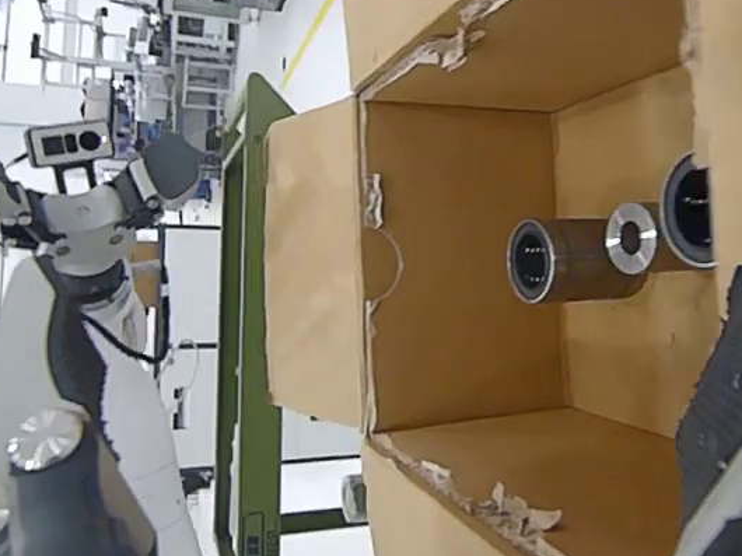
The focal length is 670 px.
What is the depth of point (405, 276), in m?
0.449
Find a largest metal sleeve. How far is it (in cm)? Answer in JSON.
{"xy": [559, 261], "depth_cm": 38.2}
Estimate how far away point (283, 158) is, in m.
0.520
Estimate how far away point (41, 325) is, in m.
0.099
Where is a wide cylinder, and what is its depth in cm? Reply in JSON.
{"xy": [683, 203], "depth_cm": 29.3}
